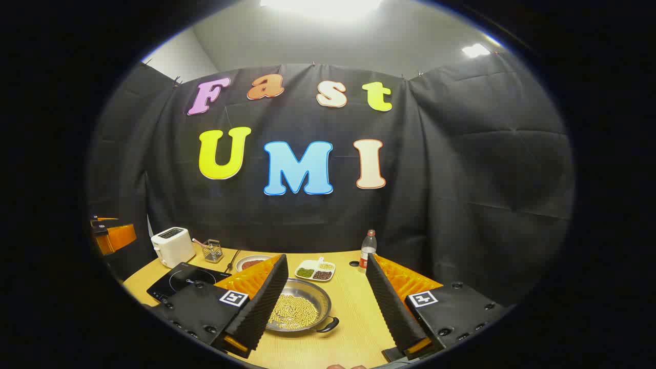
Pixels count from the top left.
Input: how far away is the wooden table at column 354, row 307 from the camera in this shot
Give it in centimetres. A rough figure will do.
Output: About 40 cm.
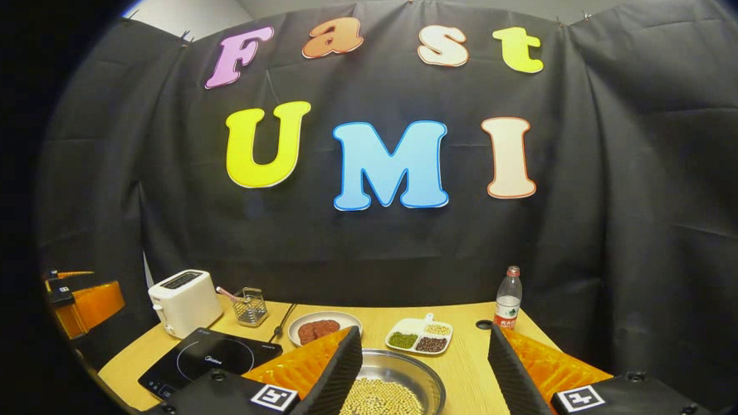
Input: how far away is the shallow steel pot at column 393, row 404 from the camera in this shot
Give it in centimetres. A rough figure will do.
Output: About 38 cm.
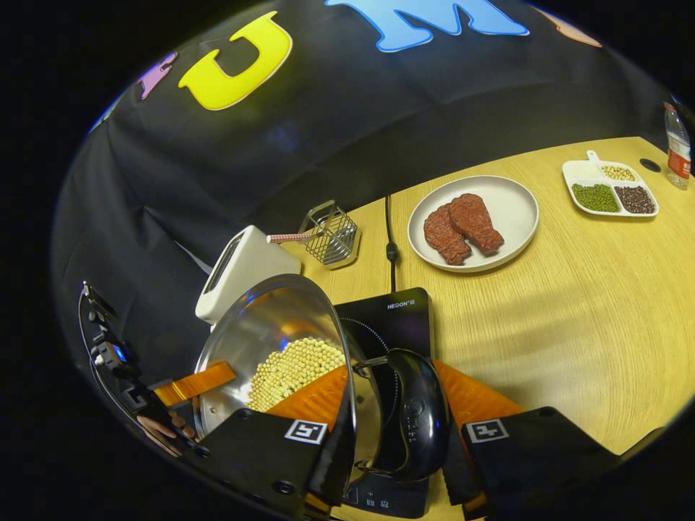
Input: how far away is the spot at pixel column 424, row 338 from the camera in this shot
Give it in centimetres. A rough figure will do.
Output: About 21 cm.
